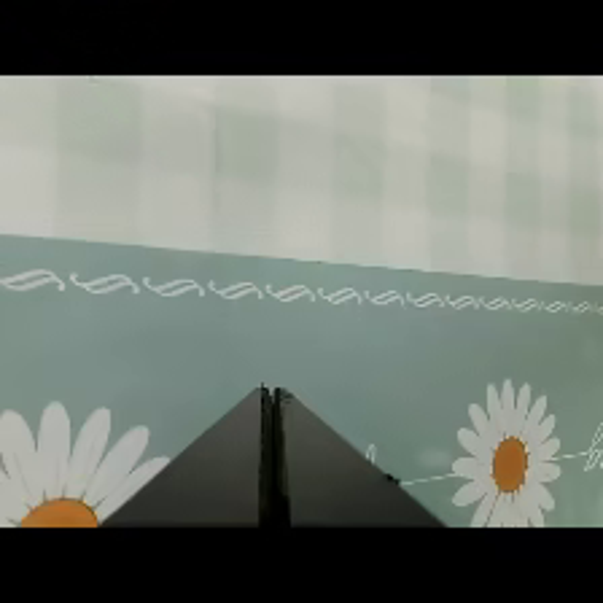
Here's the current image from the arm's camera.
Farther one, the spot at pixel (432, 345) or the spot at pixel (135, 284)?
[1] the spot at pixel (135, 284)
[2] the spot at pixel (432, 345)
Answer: 2
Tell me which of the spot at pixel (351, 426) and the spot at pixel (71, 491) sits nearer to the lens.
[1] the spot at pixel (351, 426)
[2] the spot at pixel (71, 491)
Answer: 2
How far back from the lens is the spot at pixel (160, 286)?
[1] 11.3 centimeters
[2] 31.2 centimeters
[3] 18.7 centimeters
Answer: 2
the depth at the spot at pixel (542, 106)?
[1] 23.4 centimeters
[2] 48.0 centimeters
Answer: 2
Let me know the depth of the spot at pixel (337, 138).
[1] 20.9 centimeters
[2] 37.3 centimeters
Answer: 2
